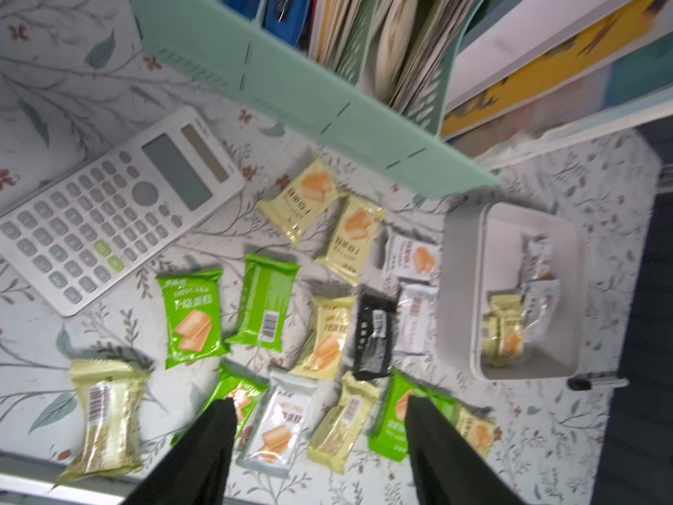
Camera-to-white calculator near (94,225) range in cm? Answer: about 21.3 centimeters
alignment move for the mint green file organiser near (220,48) in cm? Answer: 7.1 centimeters left, 12.0 centimeters up
Is the green packet near (271,274) to the gripper's left or to its right? Answer: left
How much left-right adjustment before the fingers are lined up with the white calculator near (94,225) in cm? Answer: 16.8 centimeters left
How far is the white calculator near (94,225) displaced vertically from the end effector's aim, in the end effector frame in cm? Answer: 0.8 centimeters up
